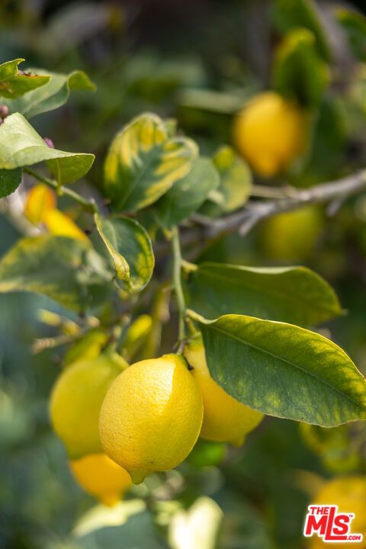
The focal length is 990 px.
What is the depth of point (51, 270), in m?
0.693
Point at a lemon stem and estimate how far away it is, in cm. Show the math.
Position in the image: (178, 281)
Edges: (174, 226), (182, 339)
Size in pixels = √((182 - 174)² + (339 - 226)²) = 113 px
Physical size ≈ 7.3 cm
Distance = focal length × physical size / size in pixels = 990 × 7.3 / 113 = 64.0 cm
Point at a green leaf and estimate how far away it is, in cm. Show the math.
Position in the image: (262, 293)
Edges: (187, 287), (338, 302)
Size in pixels = √((338 - 187)² + (302 - 287)²) = 152 px
Physical size ≈ 10.2 cm
Distance = focal length × physical size / size in pixels = 990 × 10.2 / 152 = 66.4 cm
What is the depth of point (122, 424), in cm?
55.4
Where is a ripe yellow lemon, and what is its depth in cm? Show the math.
Position in the image: (151, 416)
Edges: (133, 480), (175, 355)
Size in pixels = √((175 - 133)² + (480 - 355)²) = 132 px
Physical size ≈ 7.4 cm
Distance = focal length × physical size / size in pixels = 990 × 7.4 / 132 = 55.5 cm
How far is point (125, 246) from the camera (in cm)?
60.8
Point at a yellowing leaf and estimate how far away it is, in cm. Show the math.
Position in the image: (146, 162)
Edges: (112, 202), (168, 135)
Size in pixels = √((168 - 112)² + (202 - 135)²) = 87 px
Physical size ≈ 5.9 cm
Distance = focal length × physical size / size in pixels = 990 × 5.9 / 87 = 67.1 cm
